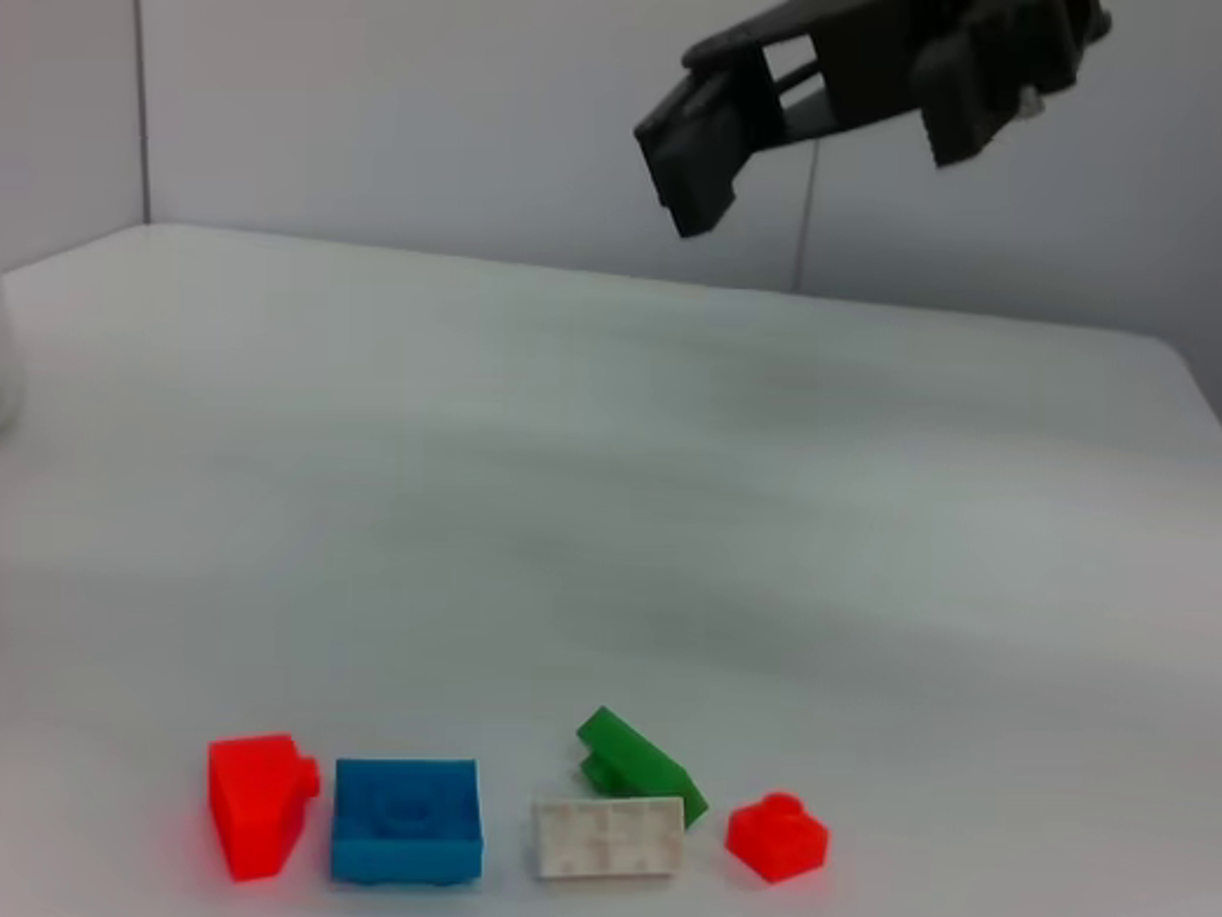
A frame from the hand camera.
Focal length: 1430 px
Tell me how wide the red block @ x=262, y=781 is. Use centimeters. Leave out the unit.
2.0
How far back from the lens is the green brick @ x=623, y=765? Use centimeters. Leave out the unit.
32.7
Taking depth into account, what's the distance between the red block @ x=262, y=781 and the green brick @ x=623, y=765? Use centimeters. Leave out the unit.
8.2
